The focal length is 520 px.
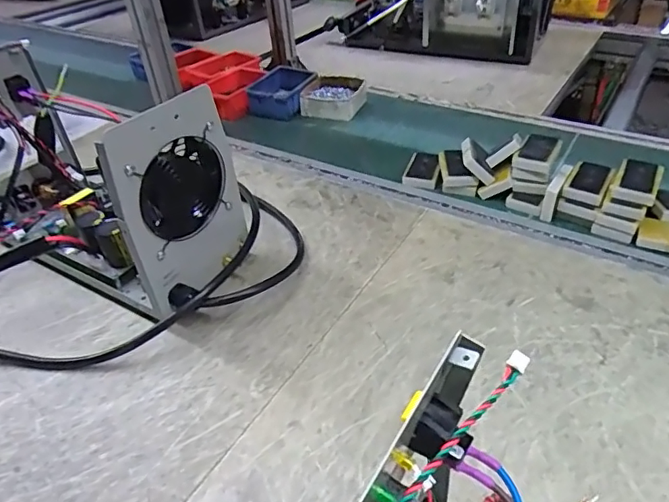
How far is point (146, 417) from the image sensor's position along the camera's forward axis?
524 mm

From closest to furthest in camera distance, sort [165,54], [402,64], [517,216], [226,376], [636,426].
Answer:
[636,426], [226,376], [517,216], [165,54], [402,64]

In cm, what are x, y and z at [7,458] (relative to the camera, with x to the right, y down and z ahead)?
(-29.7, 18.8, 49.9)

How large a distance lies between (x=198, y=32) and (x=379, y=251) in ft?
3.28

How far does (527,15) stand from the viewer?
110.3 centimetres

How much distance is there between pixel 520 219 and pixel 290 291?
34.0cm

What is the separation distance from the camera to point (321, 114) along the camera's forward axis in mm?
984

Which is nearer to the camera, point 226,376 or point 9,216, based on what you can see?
point 226,376

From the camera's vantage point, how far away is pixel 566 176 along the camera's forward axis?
707mm

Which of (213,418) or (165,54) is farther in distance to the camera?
(165,54)

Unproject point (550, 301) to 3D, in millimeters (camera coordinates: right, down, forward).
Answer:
(253, 59, 595)

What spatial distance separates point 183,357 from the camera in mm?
580

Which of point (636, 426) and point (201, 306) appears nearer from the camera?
point (636, 426)

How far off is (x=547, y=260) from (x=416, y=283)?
176 millimetres

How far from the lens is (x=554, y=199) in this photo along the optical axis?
0.69m

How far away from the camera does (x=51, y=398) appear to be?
0.55 meters

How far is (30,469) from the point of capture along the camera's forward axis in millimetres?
489

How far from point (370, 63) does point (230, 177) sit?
2.577ft

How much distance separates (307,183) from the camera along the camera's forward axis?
0.83 metres

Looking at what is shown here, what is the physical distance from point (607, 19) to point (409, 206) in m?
0.97

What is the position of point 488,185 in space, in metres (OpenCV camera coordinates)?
(0.228, -0.096, 0.751)

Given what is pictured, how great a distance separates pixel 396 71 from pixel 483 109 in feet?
0.96

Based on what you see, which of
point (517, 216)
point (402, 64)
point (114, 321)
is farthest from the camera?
point (402, 64)
